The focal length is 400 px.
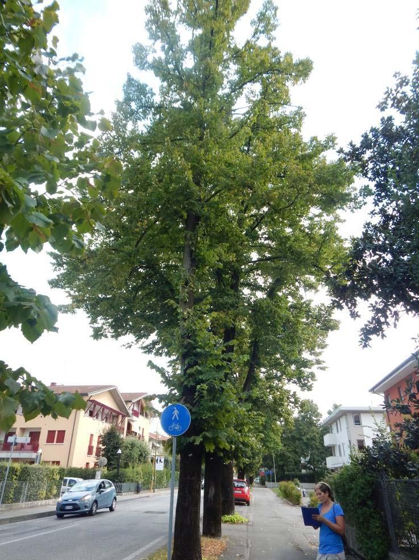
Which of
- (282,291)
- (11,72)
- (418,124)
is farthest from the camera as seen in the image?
(282,291)

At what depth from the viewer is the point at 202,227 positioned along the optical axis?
35.6ft

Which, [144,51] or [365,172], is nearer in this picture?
[365,172]

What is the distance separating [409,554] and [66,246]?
7.96 meters

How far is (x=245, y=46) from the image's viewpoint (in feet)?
42.7

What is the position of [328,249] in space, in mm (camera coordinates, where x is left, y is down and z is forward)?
(-3632, -938, 12188)

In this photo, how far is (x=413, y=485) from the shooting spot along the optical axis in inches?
257

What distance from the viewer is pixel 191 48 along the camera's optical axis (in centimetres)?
1221

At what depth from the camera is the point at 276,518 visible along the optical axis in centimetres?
1948

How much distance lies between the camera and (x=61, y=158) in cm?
314

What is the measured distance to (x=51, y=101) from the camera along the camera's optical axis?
3.33 m

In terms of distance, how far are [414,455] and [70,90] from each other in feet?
26.5

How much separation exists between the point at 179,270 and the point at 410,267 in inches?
228

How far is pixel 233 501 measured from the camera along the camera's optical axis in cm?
1722

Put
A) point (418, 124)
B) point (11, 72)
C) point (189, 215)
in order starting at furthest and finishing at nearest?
point (189, 215), point (418, 124), point (11, 72)

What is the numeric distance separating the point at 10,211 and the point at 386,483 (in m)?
8.76

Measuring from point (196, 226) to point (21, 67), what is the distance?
8.12m

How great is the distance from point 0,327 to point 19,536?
13334 millimetres

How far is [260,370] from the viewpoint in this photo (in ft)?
65.8

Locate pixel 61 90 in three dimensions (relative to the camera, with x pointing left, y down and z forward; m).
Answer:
(1.23, -1.57, 3.31)

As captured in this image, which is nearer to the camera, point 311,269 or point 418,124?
point 418,124

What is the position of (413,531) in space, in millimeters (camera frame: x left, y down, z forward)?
(-3463, 4273, 6766)

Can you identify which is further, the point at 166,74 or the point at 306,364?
the point at 306,364
